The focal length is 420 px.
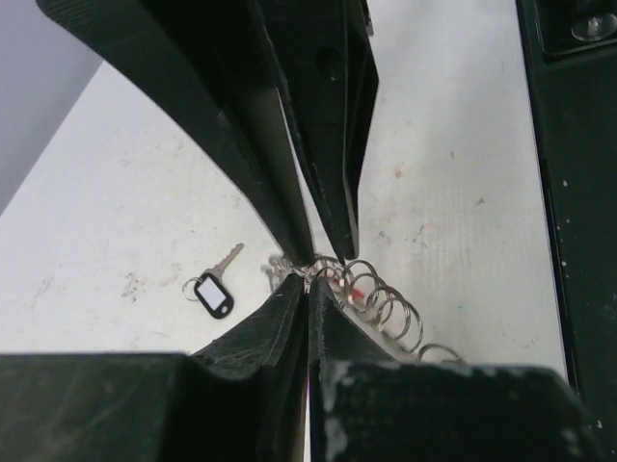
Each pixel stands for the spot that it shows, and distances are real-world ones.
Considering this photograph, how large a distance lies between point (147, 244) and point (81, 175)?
233 millimetres

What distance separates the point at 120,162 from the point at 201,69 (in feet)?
1.579

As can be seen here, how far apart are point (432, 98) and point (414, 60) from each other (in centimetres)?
6.3

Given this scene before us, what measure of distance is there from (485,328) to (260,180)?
167mm

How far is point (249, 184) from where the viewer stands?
141 mm

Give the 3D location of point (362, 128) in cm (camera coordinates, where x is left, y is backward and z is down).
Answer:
(-2.2, -16.9, -4.2)

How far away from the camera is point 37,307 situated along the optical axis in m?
0.451

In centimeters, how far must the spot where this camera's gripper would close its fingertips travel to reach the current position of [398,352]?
12.6

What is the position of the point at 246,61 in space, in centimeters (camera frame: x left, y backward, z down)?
(2.0, -13.8, -5.6)

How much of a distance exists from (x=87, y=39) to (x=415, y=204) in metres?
0.240

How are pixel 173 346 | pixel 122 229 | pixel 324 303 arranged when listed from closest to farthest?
1. pixel 324 303
2. pixel 173 346
3. pixel 122 229

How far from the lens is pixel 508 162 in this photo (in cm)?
28.7

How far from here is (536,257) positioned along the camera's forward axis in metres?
0.243

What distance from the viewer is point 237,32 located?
0.129 metres

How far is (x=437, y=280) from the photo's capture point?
263mm

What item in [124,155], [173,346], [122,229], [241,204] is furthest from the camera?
[124,155]

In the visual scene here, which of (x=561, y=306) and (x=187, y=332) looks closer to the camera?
(x=561, y=306)

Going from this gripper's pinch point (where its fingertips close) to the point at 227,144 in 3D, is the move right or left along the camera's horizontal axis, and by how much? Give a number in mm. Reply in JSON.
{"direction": "left", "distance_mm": 25}

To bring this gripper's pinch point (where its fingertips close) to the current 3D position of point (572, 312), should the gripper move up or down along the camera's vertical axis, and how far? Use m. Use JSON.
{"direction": "down", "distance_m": 0.025}

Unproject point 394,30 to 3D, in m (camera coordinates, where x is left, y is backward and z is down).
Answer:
(-0.090, -0.433, -0.210)

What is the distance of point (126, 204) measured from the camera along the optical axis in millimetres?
482

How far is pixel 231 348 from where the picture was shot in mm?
81

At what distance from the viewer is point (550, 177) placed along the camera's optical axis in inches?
10.46

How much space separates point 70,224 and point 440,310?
1.497 ft

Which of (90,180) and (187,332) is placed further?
(90,180)

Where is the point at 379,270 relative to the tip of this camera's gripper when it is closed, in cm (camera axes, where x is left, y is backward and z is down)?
(-4.9, -13.6, 0.9)

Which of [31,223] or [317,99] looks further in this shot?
[31,223]
